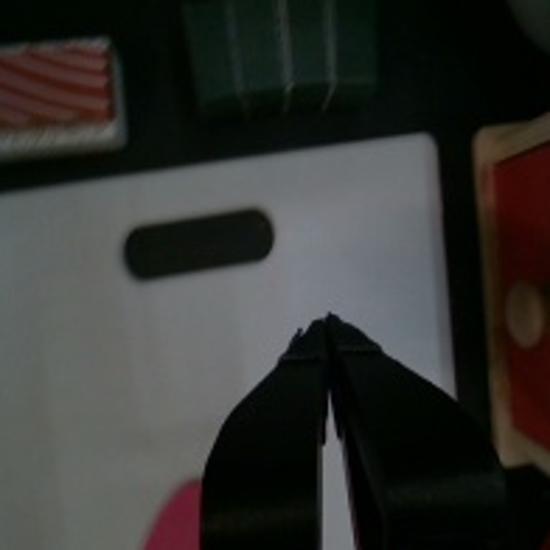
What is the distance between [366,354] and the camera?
11.1cm

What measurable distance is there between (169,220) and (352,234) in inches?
3.93

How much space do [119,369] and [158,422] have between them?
0.099 ft

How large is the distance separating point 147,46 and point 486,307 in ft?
0.708

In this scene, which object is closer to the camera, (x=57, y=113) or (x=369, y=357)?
(x=369, y=357)

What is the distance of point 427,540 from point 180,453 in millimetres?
194

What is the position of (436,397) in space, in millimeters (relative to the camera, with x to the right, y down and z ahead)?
(33, 19, 87)

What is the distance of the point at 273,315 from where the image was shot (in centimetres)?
24.3

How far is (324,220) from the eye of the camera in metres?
0.244

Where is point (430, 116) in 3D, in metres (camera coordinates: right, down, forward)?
(0.089, -0.068, 0.246)

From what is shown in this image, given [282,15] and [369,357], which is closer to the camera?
[369,357]

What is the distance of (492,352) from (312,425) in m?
0.198

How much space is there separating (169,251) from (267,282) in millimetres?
54

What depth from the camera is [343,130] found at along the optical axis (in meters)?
0.244

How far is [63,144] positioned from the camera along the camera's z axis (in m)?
0.219

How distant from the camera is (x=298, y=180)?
0.243 m

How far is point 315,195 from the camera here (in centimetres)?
24.4

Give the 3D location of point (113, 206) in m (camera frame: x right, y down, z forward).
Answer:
(-0.085, -0.027, 0.238)

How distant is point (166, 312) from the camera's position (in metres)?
0.240

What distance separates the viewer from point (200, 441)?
0.242 meters
